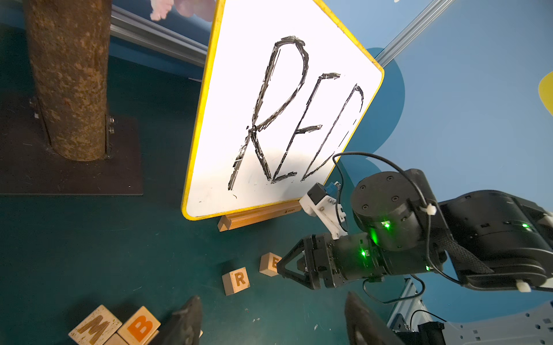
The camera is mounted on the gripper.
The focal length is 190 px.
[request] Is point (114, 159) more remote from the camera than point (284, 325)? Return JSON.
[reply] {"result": false}
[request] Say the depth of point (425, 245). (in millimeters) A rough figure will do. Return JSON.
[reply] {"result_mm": 202}
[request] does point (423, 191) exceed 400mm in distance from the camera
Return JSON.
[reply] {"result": false}
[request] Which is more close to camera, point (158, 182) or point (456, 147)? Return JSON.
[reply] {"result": "point (158, 182)"}
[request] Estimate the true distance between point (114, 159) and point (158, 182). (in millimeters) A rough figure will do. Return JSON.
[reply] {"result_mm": 64}
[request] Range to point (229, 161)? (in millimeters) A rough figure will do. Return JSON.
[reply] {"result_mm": 253}
